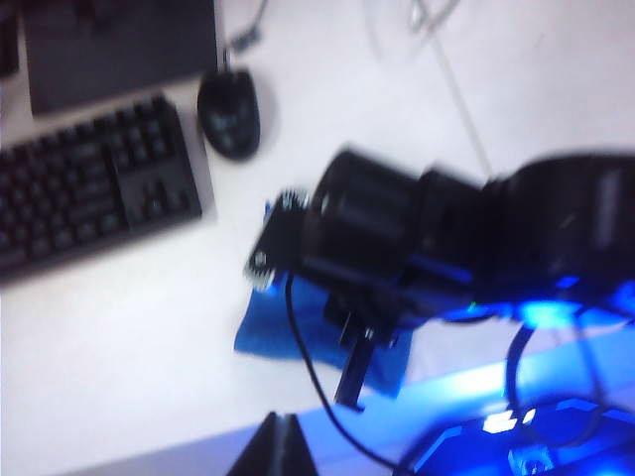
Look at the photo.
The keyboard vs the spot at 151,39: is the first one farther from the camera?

No.

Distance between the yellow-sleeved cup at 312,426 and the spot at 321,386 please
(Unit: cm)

This image doesn't seem to have a yellow-sleeved cup in it.

